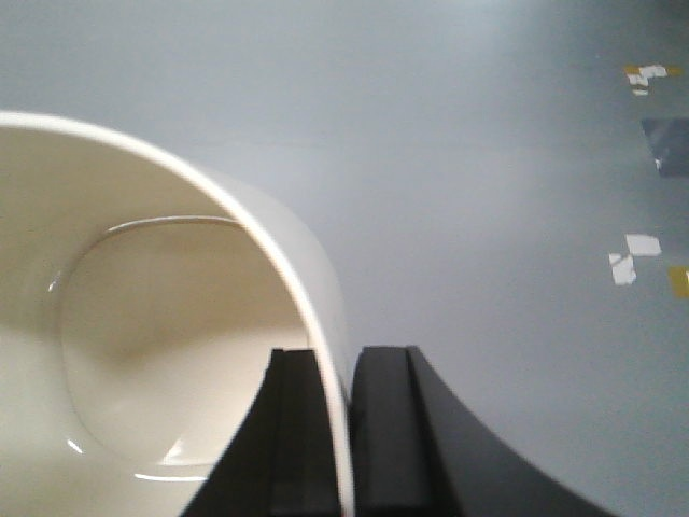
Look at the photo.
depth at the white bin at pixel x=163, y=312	17 cm
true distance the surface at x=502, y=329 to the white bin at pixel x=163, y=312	109 cm
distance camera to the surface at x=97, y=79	165 cm
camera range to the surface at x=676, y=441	103 cm
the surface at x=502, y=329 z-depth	117 cm
